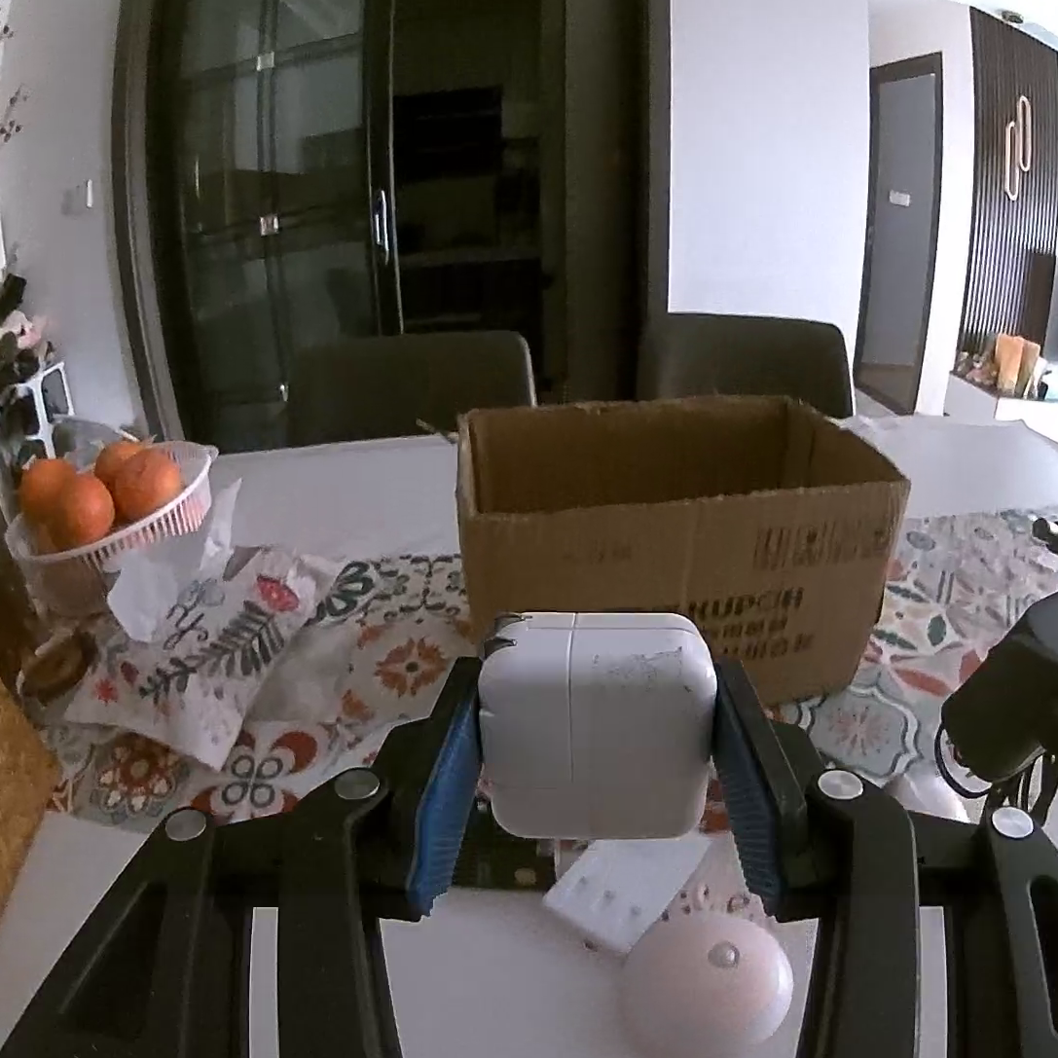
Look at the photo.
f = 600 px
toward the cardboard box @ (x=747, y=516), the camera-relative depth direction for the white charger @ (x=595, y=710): farther
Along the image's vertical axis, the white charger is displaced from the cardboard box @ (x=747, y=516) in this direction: down.
